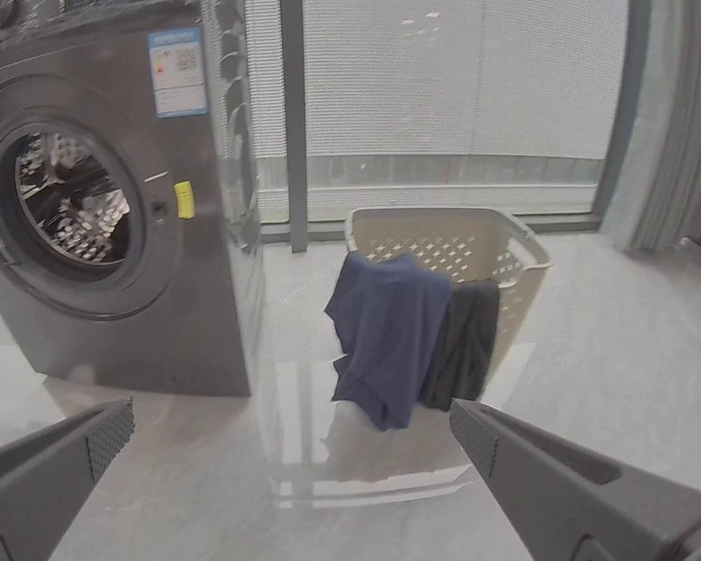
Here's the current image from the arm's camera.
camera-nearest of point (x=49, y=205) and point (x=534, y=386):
point (x=49, y=205)
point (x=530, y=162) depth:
1354 mm
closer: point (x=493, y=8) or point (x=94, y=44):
point (x=94, y=44)
